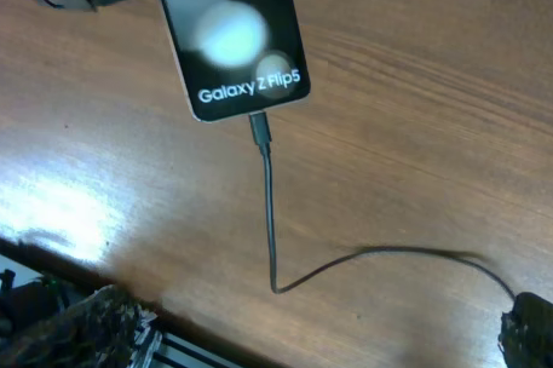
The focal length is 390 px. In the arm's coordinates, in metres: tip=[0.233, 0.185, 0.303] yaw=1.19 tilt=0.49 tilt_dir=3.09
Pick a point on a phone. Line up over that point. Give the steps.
Phone: pixel (235, 32)
Going straight down, the gripper lands at: (378, 210)
Gap right in the picture ≈ -0.068 m
Gap up in the picture ≈ 0.111 m
Picture right, in the arm's axes = (cos(yaw), sin(yaw)) = (cos(1.19), sin(1.19)) = (0.372, 0.928)
Picture up, in the arm's axes = (-sin(yaw), cos(yaw)) = (-0.928, 0.372)
Move = gap right · picture right + gap up · picture up = -0.068 · (0.372, 0.928) + 0.111 · (-0.928, 0.372) = (-0.128, -0.022) m
New position = tip + move = (0.233, 0.185) + (-0.128, -0.022) = (0.105, 0.163) m
Length of the move = √((-0.128)² + (-0.022)²) = 0.130 m
Lined up to begin with (within 0.02 m)? 0.130 ≥ 0.02, so no
